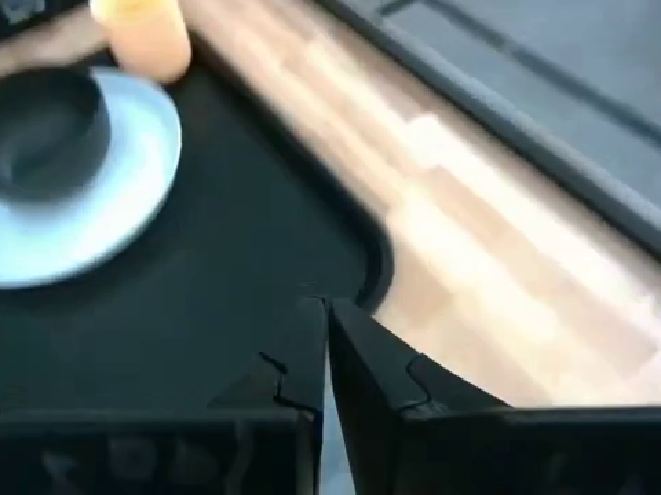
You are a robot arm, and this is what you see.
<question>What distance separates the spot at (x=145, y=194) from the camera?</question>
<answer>0.406 meters</answer>
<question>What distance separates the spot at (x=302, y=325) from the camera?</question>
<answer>0.087 meters</answer>
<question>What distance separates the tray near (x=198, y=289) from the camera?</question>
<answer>0.365 meters</answer>
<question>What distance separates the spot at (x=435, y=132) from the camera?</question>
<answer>0.441 meters</answer>
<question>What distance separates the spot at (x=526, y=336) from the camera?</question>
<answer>0.341 meters</answer>
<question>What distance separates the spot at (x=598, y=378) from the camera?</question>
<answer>0.325 meters</answer>
